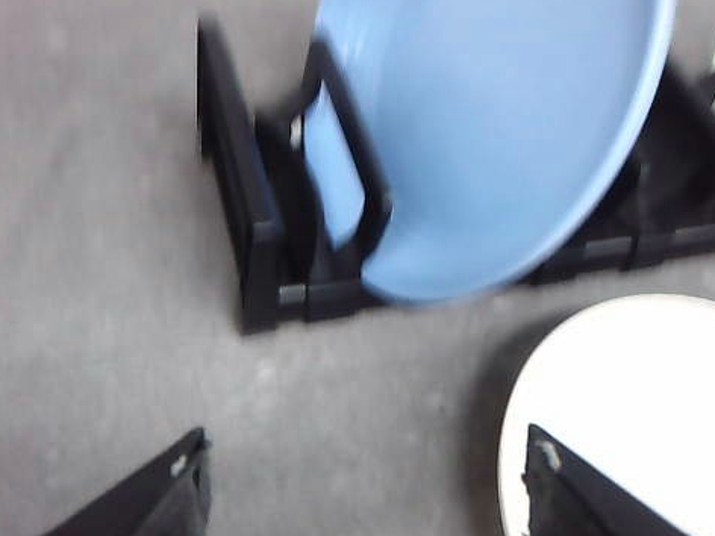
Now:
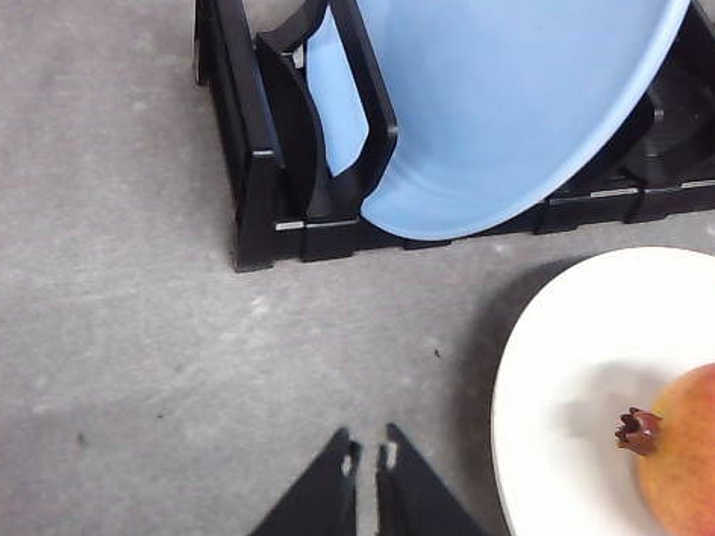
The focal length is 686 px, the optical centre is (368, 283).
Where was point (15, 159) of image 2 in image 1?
[28, 238]
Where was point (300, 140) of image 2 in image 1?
[300, 207]
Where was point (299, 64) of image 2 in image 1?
[297, 139]
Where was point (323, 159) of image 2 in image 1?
[322, 227]
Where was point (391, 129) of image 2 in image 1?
[387, 197]
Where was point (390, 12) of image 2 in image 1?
[382, 84]
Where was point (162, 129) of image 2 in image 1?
[168, 203]
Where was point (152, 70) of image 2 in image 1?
[157, 148]
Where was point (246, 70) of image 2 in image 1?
[244, 145]
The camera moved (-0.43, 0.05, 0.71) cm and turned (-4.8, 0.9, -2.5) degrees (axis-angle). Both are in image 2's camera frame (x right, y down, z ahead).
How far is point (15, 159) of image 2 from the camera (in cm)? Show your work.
Same point in image 1: (28, 238)
Lens distortion: small
Without the rotation = (28, 238) rotated by (4.8, -0.9, 2.5) degrees = (15, 164)
Parallax in y = 164 - 159 = 5 px, too small to triangulate
Depth ~ 30.2 cm
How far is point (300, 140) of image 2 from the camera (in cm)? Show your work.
Same point in image 1: (300, 207)
Lens distortion: small
Without the rotation = (300, 207) rotated by (4.8, -0.9, 2.5) degrees = (293, 145)
Parallax in x = 293 - 300 = -7 px, too small to triangulate
Depth ~ 31.5 cm
